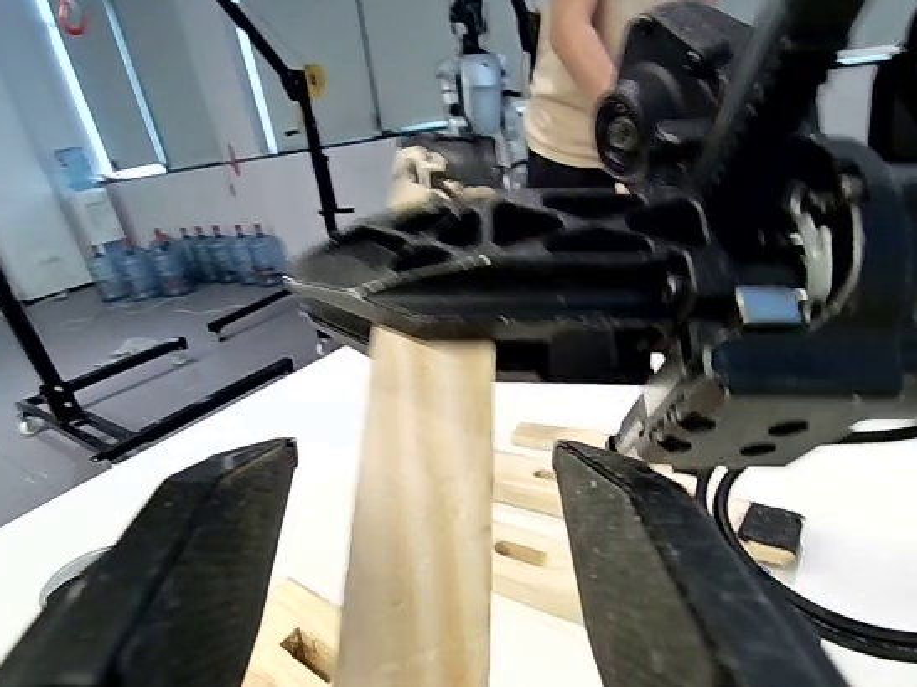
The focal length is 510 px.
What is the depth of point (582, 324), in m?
0.097
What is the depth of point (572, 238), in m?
0.101
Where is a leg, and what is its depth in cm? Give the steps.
Position in the image: (423, 528)
Endpoints: (349, 552), (492, 553)
Apparent span = √((492 - 349)² + (553 - 552)²) = 143 px
Real span ≈ 2.6 cm
Distance from the camera = focal length × real span / apparent span = 510 × 2.6 / 143 = 9.3 cm
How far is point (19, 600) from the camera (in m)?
0.349
